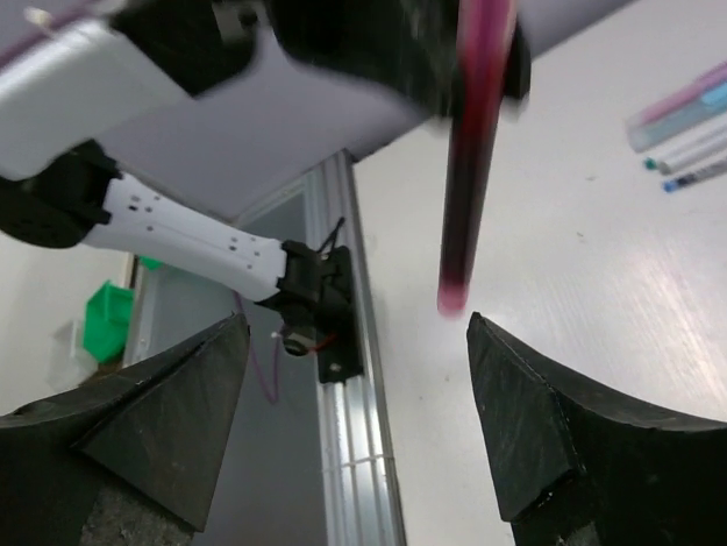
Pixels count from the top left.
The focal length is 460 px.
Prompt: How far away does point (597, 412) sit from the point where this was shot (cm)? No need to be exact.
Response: roughly 7 cm

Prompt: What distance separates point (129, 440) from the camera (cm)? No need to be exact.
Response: roughly 8 cm

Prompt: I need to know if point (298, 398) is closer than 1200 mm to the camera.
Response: yes

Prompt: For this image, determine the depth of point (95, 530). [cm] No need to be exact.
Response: roughly 7 cm

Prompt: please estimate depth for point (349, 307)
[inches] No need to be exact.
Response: roughly 25 in

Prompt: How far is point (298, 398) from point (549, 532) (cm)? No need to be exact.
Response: roughly 59 cm

